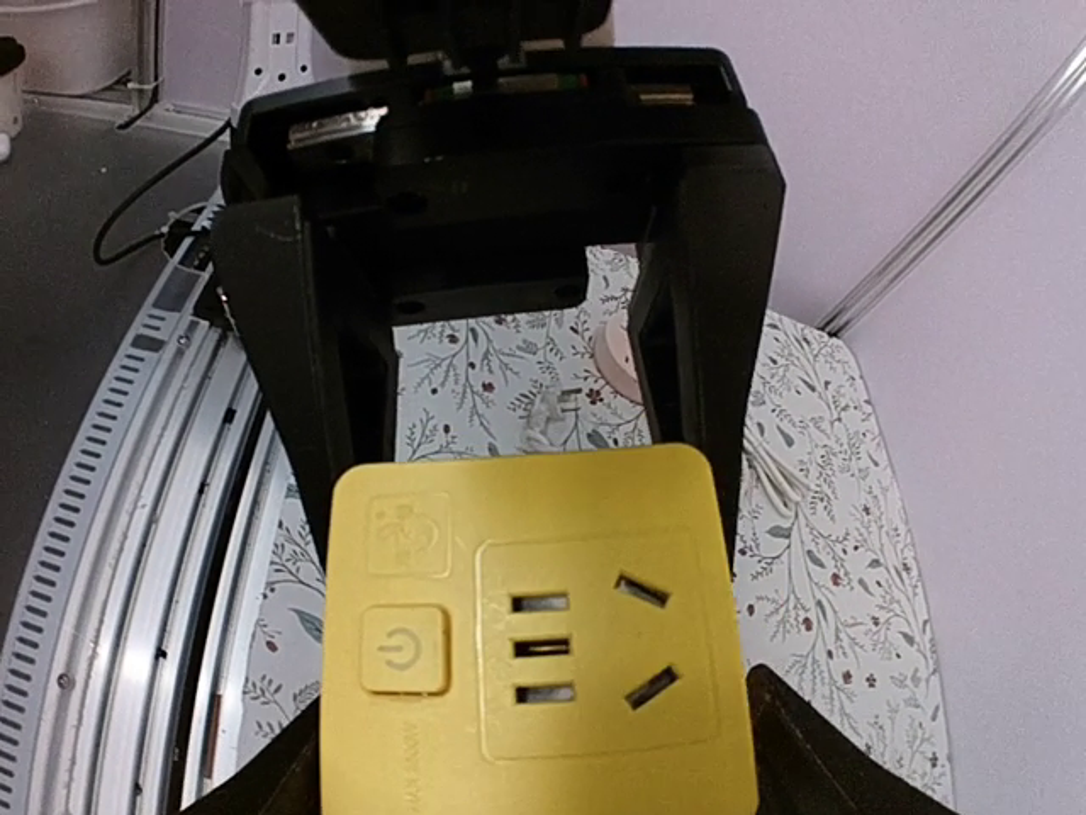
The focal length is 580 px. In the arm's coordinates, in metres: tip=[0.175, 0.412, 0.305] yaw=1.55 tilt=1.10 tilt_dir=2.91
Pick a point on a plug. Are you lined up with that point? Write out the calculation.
Plug: at (533, 627)
Spot straight below the gripper: (552, 702)
Gap right in the picture ≈ -0.013 m
Gap up in the picture ≈ 0.008 m
Picture right, in the arm's axes = (cos(yaw), sin(yaw)) = (cos(1.55), sin(1.55)) = (0.021, 1.000)
Picture up, in the arm's axes = (-sin(yaw), cos(yaw)) = (-1.000, 0.021)
Move = gap right × picture right + gap up × picture up = -0.013 × (0.021, 1.000) + 0.008 × (-1.000, 0.021) = (-0.008, -0.013) m
Target = tip + move = (0.175, 0.412) + (-0.008, -0.013) = (0.167, 0.399) m
Distance to move = √((-0.008)² + (-0.013)²) = 0.015 m
Lined up (within 0.02 m)? 0.015 < 0.02, so yes
